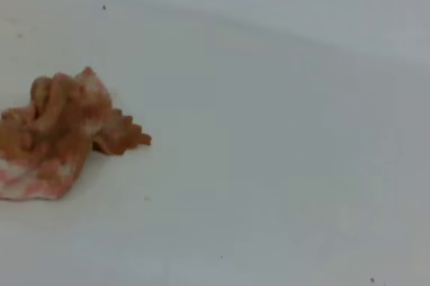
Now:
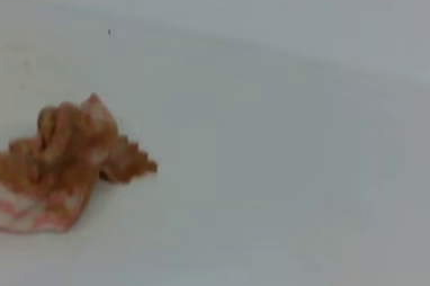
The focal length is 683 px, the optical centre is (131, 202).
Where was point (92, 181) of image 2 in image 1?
[86, 152]
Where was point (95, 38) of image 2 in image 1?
[88, 13]
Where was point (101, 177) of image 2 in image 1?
[95, 148]
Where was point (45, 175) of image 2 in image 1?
[38, 143]
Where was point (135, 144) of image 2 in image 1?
[129, 118]
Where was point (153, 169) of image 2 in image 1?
[147, 142]
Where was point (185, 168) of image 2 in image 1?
[178, 142]
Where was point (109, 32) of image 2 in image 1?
[103, 7]
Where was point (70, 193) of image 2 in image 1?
[63, 162]
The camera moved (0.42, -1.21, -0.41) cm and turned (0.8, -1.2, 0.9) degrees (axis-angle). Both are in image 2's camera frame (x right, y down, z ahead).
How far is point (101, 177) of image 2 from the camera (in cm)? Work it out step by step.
Match in image 1: (95, 148)
Lens distortion: small
With the camera's turn undone = (95, 148) rotated by (-0.8, 1.2, -0.9) degrees = (109, 158)
Shift in y = 158 - 177 = -19 px
Pixels from centre = 158 - 202 = -44 px
Depth = (focal length * move down - pixels from centre * move ahead) / shift = (683 * (-1.21) - (-44) * (-0.41)) / (-19) = (-826.43 - 18.04) / (-19) = -844.47 / (-19) = 44.4 cm
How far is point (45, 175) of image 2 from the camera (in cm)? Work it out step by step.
Match in image 1: (38, 143)
Lens distortion: small
With the camera's turn undone = (38, 143) rotated by (-0.8, 1.2, -0.9) degrees = (52, 154)
Shift in y = 154 - 175 = -21 px
Pixels from centre = 154 - 202 = -48 px
Depth = (focal length * move down - pixels from centre * move ahead) / shift = (683 * (-1.21) - (-48) * (-0.41)) / (-21) = (-826.43 - 19.68) / (-21) = -846.11 / (-21) = 40.3 cm
